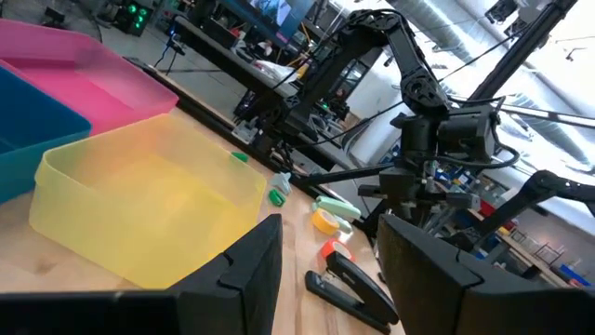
- To get to the dark oblong stapler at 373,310 in this view, which way must the blue plastic bin at 42,125 slide, left or right?
- Right.
- On the screen, to get to the dark oblong stapler, which vertical direction does the blue plastic bin at 42,125 need to take?
- Down.
- Does moving the gripper forward 400 mm result in the fingertips passing the blue plastic bin at 42,125? (Y/N)
- Y.
